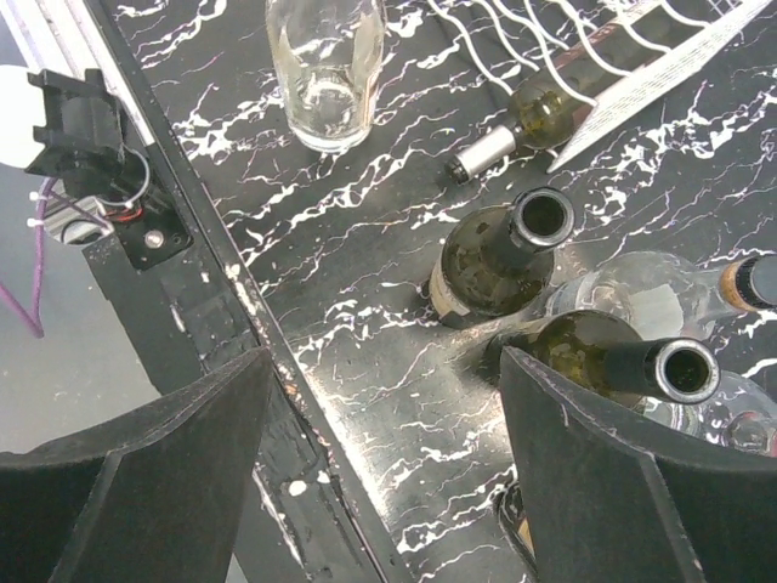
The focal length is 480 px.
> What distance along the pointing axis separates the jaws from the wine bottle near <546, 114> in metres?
0.348 m.
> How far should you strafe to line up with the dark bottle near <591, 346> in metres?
Right 0.121 m.
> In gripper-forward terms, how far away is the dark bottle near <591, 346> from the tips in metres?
0.077 m.
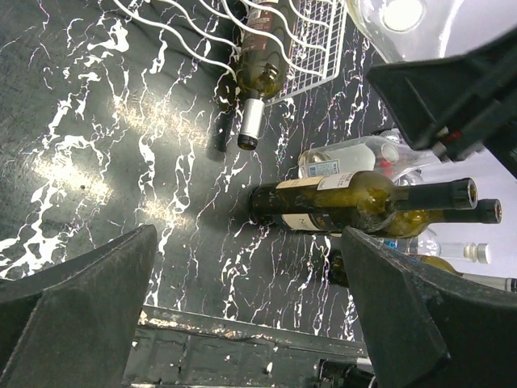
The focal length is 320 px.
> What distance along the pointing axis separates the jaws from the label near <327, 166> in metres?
0.293 m.
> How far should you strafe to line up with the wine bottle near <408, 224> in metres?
Right 0.211 m.
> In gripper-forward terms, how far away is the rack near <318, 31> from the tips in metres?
0.393 m.
